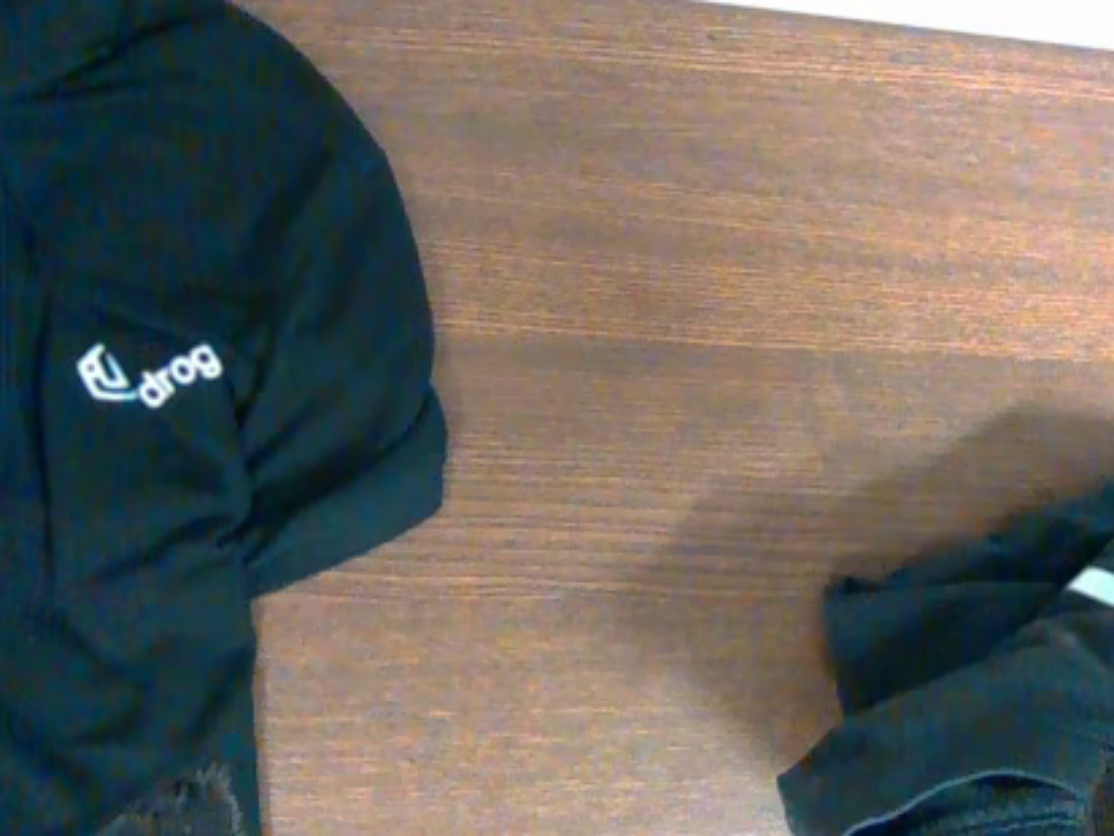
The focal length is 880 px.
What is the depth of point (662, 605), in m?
0.355
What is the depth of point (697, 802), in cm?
35.3
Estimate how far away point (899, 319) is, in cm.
38.3
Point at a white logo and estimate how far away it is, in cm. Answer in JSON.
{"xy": [195, 365], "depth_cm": 30.8}
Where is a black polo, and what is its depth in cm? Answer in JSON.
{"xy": [122, 430], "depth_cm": 30.4}
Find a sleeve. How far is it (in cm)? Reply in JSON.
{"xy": [338, 413], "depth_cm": 32.0}
